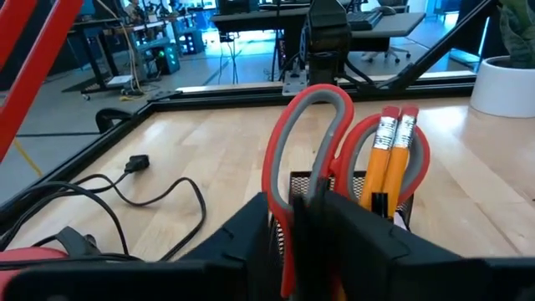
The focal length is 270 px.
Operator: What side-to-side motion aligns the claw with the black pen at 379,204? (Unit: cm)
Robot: From here, 3.1 centimeters to the right.
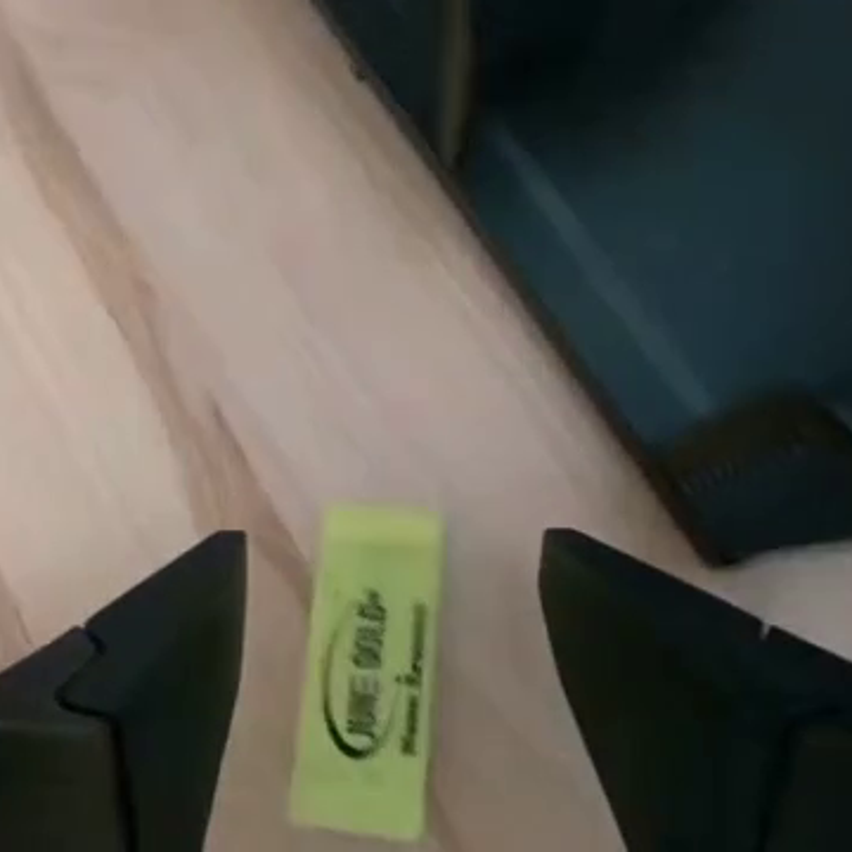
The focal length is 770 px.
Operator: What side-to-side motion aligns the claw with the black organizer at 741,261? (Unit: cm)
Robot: From here, 6.2 centimeters to the right.
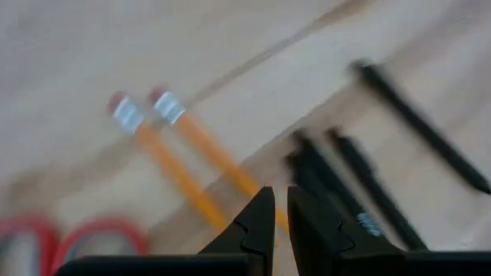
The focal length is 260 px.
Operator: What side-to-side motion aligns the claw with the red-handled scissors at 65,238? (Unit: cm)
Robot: From here, 9.9 centimeters to the left.
